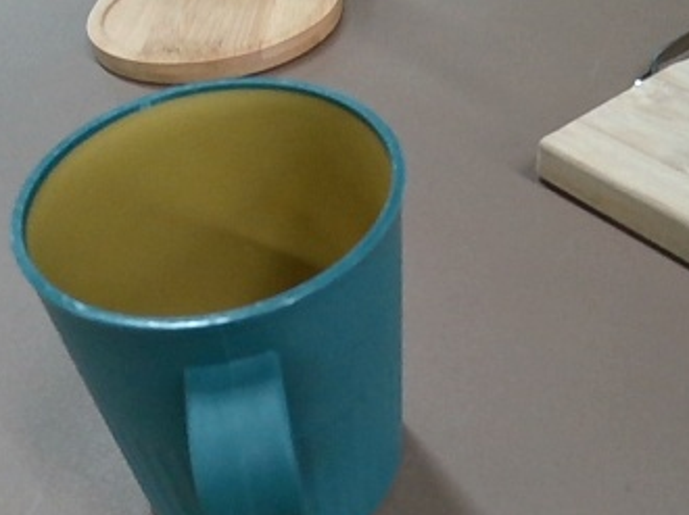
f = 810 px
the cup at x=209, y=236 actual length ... 12 centimeters.
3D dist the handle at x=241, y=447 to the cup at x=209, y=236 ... 10 centimeters.
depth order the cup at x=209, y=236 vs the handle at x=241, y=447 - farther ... The cup.
